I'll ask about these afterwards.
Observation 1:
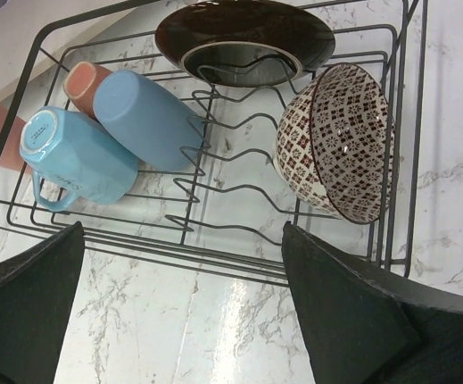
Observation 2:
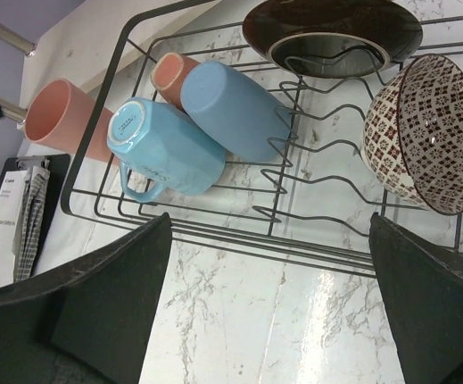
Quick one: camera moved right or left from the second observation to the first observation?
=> Right
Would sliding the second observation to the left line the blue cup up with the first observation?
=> Yes
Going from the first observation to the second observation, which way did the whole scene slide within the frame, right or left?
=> Right
